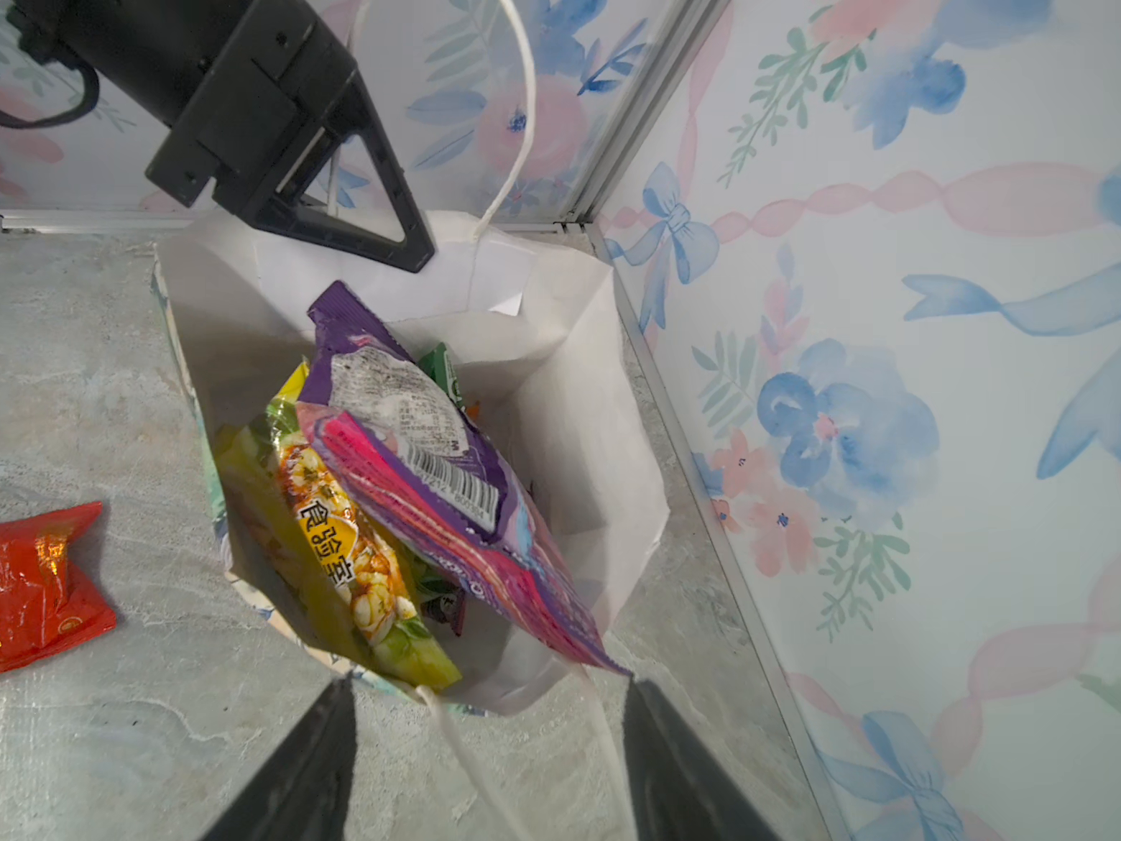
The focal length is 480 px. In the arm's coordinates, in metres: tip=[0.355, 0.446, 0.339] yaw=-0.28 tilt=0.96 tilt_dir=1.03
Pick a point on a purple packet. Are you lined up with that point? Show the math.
Purple packet: pixel (407, 417)
Going straight down, the gripper lands at: (342, 689)
Error right in the image ≈ -0.010 m (measured in the arm's xy plane; from this camera angle, the point appears right of the landing spot)
Error up in the image ≈ 0.085 m
Image right, in the arm's axes = (cos(yaw), sin(yaw)) = (cos(-0.28), sin(-0.28)) = (0.961, -0.276)
Image up, in the arm's axes = (-sin(yaw), cos(yaw)) = (0.276, 0.961)
Move = error right × image right + error up × image up = -0.010 × (0.961, -0.276) + 0.085 × (0.276, 0.961) = (0.014, 0.084) m
New position = tip + move = (0.355, 0.446) + (0.014, 0.084) = (0.369, 0.530) m
Distance to move = √(0.014² + 0.084²) = 0.085 m
Lined up (within 0.02 m)? 0.085 ≥ 0.02, so no
